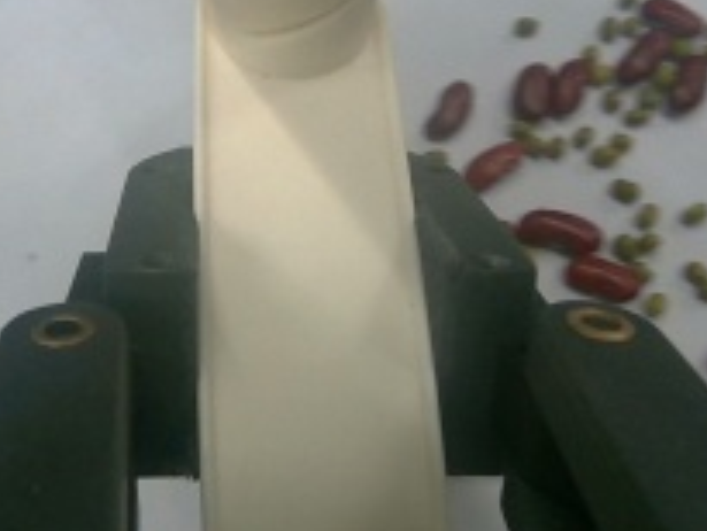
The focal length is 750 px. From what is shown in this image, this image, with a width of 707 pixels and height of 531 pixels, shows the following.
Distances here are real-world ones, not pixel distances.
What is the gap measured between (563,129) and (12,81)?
0.542 feet

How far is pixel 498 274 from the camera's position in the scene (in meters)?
0.080

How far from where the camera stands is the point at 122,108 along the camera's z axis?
211mm

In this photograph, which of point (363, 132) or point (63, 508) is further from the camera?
point (363, 132)

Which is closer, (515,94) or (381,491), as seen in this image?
(381,491)

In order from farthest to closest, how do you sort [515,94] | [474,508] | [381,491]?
[515,94] > [474,508] > [381,491]

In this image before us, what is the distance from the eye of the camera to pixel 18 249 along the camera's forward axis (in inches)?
7.83

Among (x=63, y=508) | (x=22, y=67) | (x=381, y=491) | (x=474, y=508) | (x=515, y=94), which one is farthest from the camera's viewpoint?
(x=22, y=67)

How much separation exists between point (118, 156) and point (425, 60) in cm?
8.8

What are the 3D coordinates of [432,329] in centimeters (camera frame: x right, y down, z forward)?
(0.8, 0.7, 8.5)

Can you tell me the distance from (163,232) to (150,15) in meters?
0.163

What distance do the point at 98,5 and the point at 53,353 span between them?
195mm

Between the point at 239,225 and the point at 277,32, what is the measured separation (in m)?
0.023

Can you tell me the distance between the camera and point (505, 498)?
0.278 ft

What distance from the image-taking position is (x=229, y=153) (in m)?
0.089

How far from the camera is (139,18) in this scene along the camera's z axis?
22.3cm

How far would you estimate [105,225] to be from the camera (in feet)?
0.643

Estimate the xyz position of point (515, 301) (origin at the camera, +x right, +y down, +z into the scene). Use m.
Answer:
(0.016, 0.004, 0.081)

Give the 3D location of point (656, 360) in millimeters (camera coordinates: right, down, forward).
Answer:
(27, 8, 74)

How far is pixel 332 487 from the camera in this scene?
76mm

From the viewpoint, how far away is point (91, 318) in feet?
0.237
